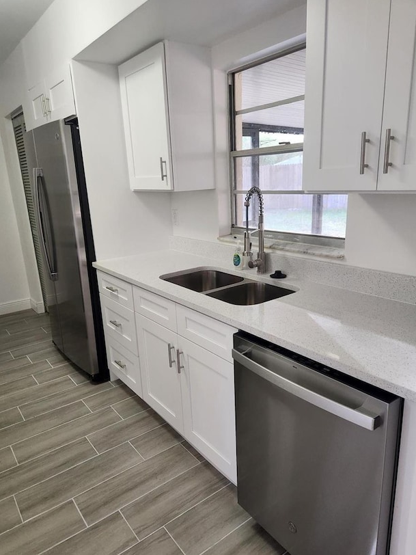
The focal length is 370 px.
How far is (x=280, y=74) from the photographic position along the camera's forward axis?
6.86 feet

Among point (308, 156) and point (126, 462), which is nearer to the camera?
point (308, 156)

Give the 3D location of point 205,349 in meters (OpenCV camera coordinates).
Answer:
(-0.01, 0.32, 1.68)

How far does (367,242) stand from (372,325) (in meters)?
0.48

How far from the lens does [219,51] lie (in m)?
2.21

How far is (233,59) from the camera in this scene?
2.13m

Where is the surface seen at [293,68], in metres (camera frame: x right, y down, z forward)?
(0.46, -1.11, 2.01)

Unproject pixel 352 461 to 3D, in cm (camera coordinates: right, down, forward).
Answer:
(42, 53, 108)

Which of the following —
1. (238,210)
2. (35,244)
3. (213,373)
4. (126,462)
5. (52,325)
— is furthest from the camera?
(35,244)

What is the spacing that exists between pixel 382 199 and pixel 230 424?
3.81 ft

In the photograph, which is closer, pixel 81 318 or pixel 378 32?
pixel 378 32

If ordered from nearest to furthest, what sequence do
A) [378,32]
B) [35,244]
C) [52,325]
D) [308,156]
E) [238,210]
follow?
[378,32], [308,156], [238,210], [52,325], [35,244]

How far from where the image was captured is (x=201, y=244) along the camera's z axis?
265 cm

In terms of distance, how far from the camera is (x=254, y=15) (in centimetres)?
183

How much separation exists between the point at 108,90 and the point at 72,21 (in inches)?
16.1

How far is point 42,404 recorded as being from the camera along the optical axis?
2559 mm

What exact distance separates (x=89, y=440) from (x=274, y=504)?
1.23 m

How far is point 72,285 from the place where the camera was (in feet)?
8.88

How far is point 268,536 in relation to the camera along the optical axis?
1556mm

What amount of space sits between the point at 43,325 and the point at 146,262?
2.02 meters

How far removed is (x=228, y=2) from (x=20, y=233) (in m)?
3.52

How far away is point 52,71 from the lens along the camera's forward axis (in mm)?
2584

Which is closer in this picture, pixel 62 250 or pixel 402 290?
pixel 402 290
